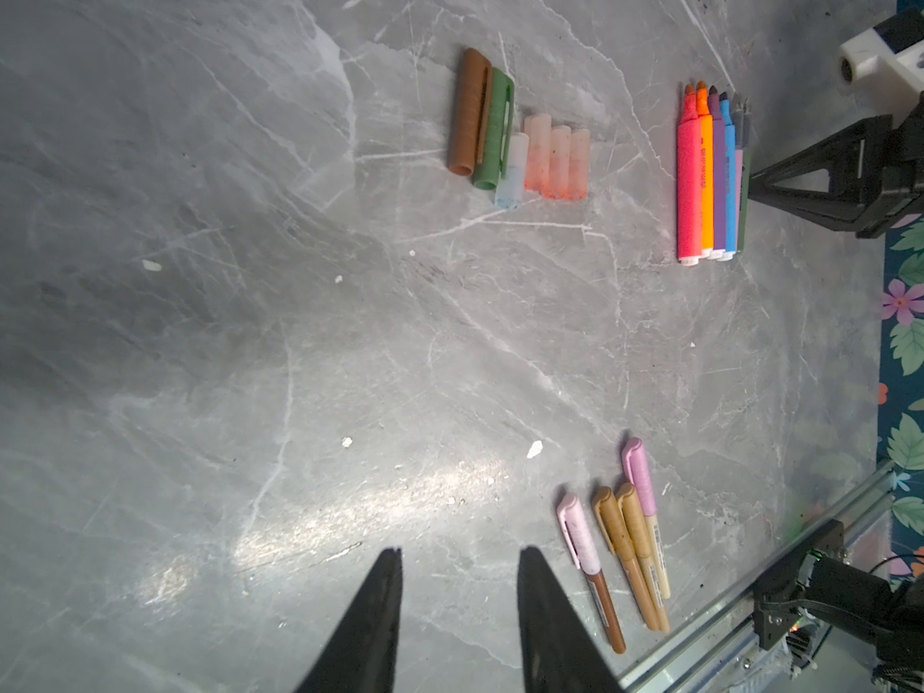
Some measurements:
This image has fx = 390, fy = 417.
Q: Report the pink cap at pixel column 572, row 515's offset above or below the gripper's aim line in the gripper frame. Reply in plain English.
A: Go 119 mm down.
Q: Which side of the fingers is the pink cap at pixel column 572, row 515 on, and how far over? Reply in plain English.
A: Looks like 75 mm to the right.
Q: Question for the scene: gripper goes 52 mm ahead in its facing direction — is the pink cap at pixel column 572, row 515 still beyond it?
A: yes
